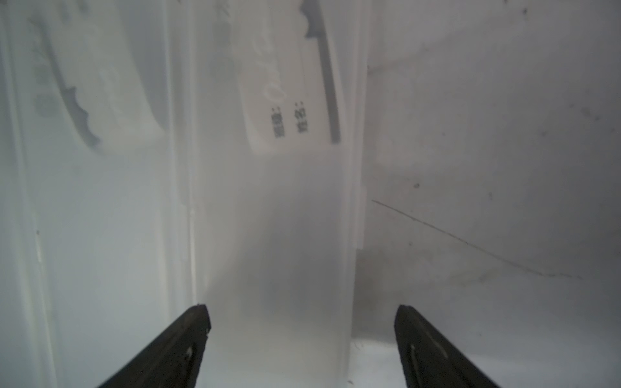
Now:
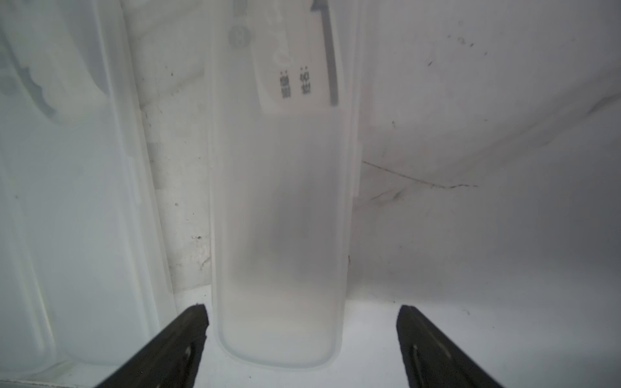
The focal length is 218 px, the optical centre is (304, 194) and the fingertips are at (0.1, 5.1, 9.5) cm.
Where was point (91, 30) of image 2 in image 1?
[156, 54]
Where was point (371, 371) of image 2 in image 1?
out of view
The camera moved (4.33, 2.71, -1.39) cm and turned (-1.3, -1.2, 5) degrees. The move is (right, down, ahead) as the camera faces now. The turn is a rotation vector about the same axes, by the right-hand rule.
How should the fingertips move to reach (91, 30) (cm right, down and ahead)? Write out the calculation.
In image 1: (156, 54)
Lens distortion: small
With the camera's turn undone = (156, 54) rotated by (1.3, 1.2, -5) degrees = (149, 62)
Shift in x = 149 − 91 = 58 px
Pixels from centre = 149 − 304 = -155 px
Depth = (focal length × move right − pixels from centre × move ahead) / shift = (218 × 4.33 − (-155) × (-1.39)) / 58 = (943.94 − 215.45) / 58 = 728.49 / 58 = 12.6 cm
Right of the camera ≈ -12.4 cm
Down from the camera ≈ -8.9 cm
Offset = (right, down, depth) − fingertips = (-12.4, -8.9, 12.6) − (0.1, 5.1, 9.5) = (-12.5, -14.0, 3.1) cm
Is that point where the fingertips would close? no
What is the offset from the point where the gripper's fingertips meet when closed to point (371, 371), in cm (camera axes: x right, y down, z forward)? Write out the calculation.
In image 1: out of view, so can't triangulate
Depth ≈ 13.9 cm
Right of the camera ≈ 4.3 cm
Down from the camera ≈ 10.6 cm
Offset = (right, down, depth) − fingertips = (4.3, 10.6, 13.9) − (0.1, 5.1, 9.5) = (4.2, 5.5, 4.4) cm
Is that point where the fingertips would close? no
